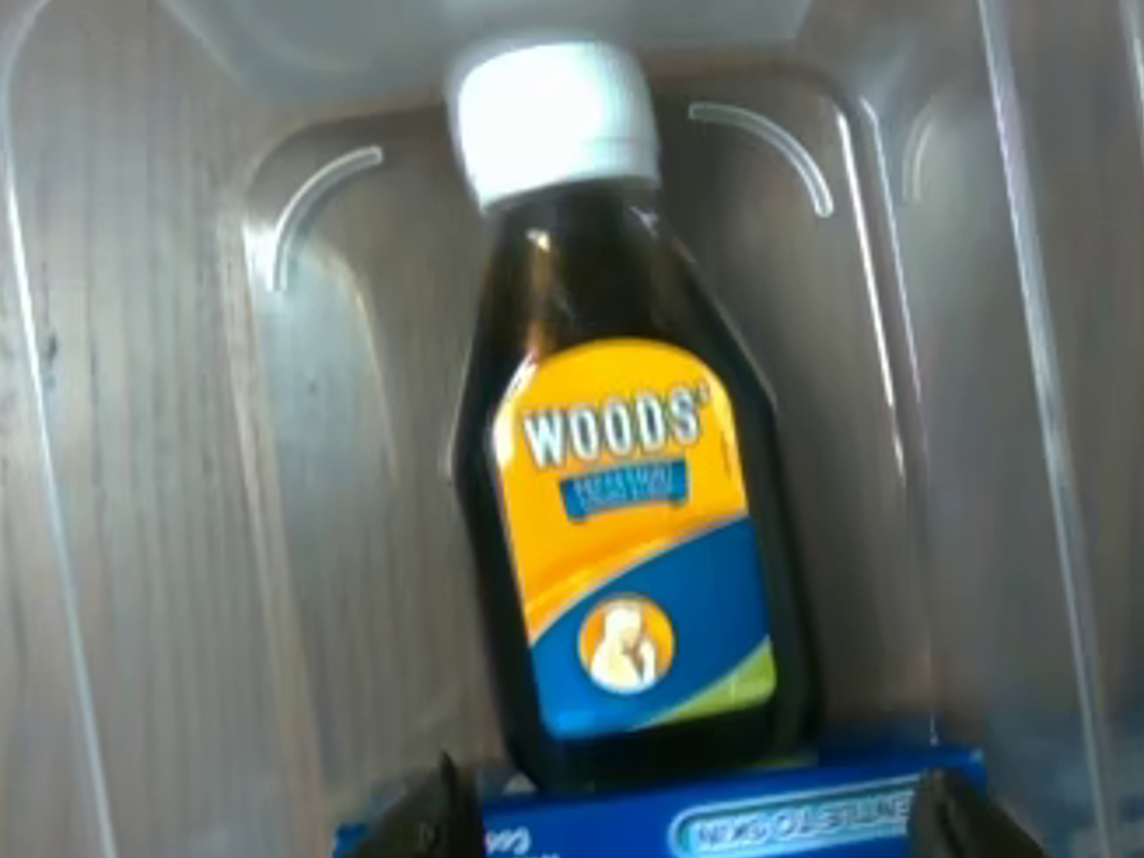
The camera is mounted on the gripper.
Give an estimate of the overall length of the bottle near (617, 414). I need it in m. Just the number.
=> 0.112
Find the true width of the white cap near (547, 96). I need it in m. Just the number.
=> 0.031
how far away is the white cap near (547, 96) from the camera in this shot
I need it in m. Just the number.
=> 0.173
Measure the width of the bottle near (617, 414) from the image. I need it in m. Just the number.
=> 0.047
